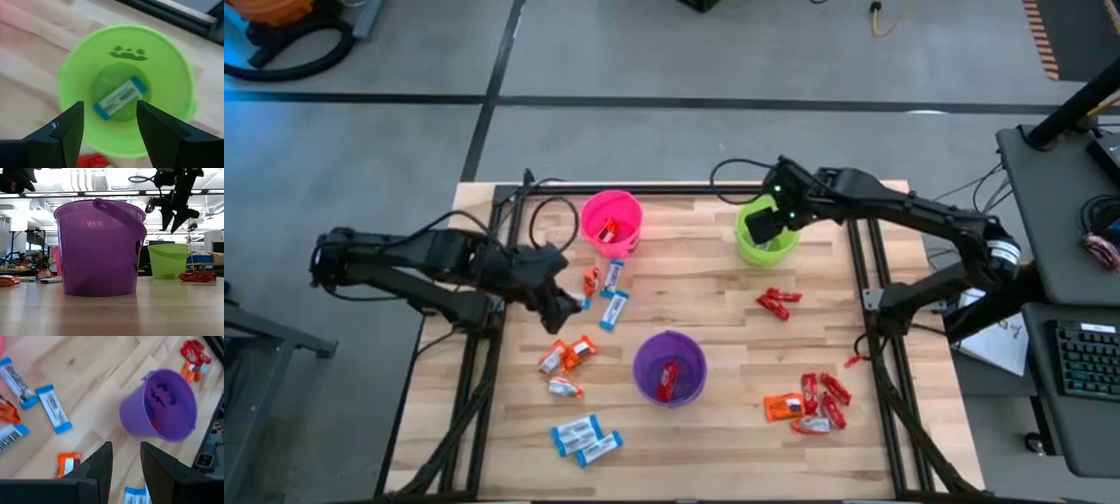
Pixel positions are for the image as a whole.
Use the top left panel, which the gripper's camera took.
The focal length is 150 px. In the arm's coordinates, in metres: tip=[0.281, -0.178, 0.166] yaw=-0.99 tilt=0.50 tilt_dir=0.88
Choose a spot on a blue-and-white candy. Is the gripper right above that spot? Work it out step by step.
Blue-and-white candy: pixel (120, 97)
Going straight down, the gripper lands at: (121, 104)
Offset right in the picture ≈ -0.002 m
Offset up in the picture ≈ 0.012 m
Picture right, in the arm's axes = (cos(yaw), sin(yaw)) = (cos(-0.99), sin(-0.99)) = (0.549, -0.836)
Picture up, in the arm's axes = (-sin(yaw), cos(yaw)) = (0.836, 0.549)
Move = offset right × picture right + offset up × picture up = -0.002 × (0.549, -0.836) + 0.012 × (0.836, 0.549) = (0.009, 0.008) m
New position = tip + move = (0.281, -0.178) + (0.009, 0.008) = (0.290, -0.170) m
Distance to move = √(0.009² + 0.008²) = 0.012 m
Lined up (within 0.02 m)? 0.012 < 0.02, so yes
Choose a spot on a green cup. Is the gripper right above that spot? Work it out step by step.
Green cup: pixel (166, 79)
Going straight down, the gripper lands at: (121, 104)
Offset right in the picture ≈ 0.061 m
Offset up in the picture ≈ 0.035 m
Picture right, in the arm's axes = (cos(yaw), sin(yaw)) = (cos(-0.99), sin(-0.99)) = (0.549, -0.836)
Picture up, in the arm's axes = (-sin(yaw), cos(yaw)) = (0.836, 0.549)
Move = offset right × picture right + offset up × picture up = 0.061 × (0.549, -0.836) + 0.035 × (0.836, 0.549) = (0.063, -0.032) m
New position = tip + move = (0.281, -0.178) + (0.063, -0.032) = (0.344, -0.210) m
Distance to move = √(0.063² + (-0.032)²) = 0.071 m
Lined up (within 0.02 m)? 0.071 ≥ 0.02, so no
